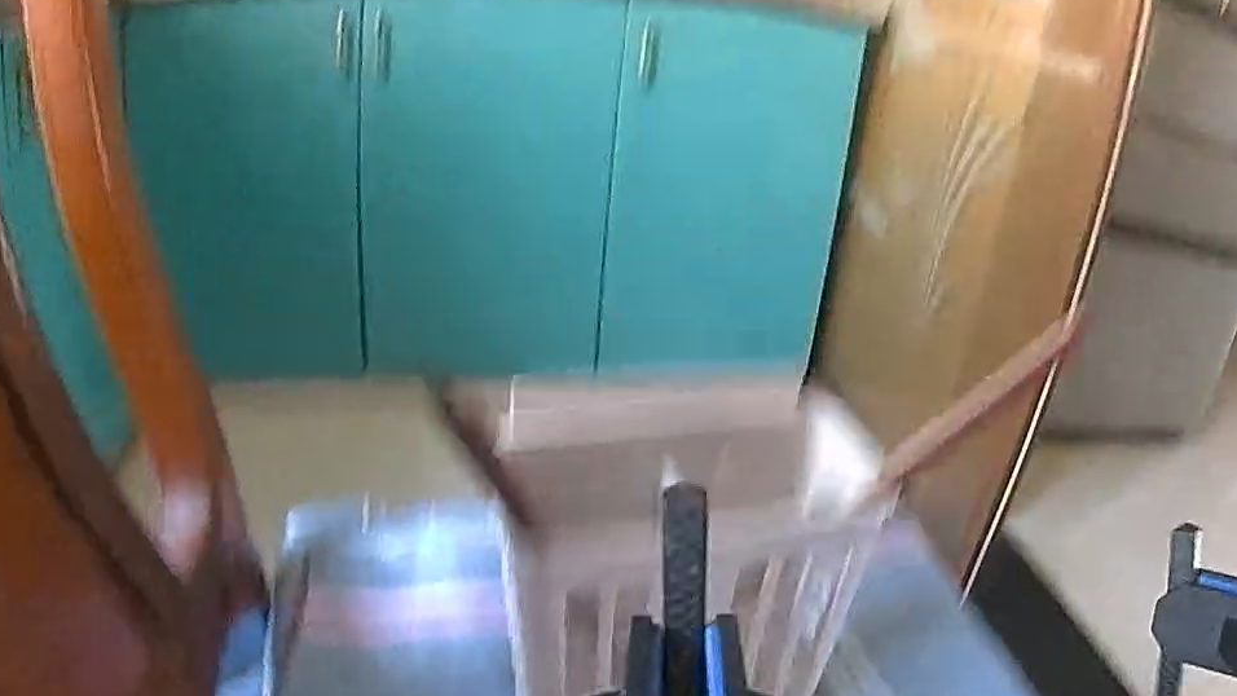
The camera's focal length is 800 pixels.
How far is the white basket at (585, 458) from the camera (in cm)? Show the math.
Physical size: about 13.6 cm
Edges: (505, 570), (891, 491)
Size in the image = sqrt((891 - 505)^2 + (570 - 491)^2) = 394 px
Depth = focal length * physical size / size in the image = 800 * 13.6 / 394 = 27.6 cm
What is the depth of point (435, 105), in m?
1.136
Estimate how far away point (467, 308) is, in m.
1.335
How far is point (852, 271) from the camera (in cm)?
139.8
